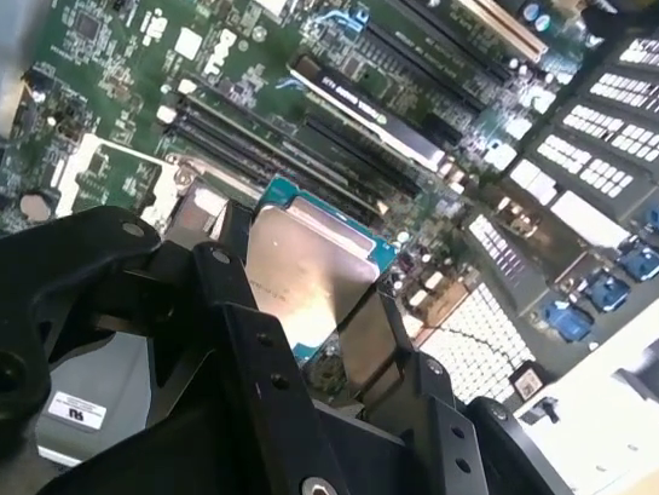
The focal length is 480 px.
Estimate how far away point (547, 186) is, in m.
0.27
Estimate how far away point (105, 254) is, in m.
0.09
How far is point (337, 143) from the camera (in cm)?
30.1
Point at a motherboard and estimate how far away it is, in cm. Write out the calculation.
Position in the image: (264, 58)
Edges: (17, 116), (538, 116)
Size in the image = 538 - 17 = 521 px
Physical size ≈ 33.0 cm
Depth = focal length × physical size / size in the image = 480 × 33.0 / 521 = 30.4 cm
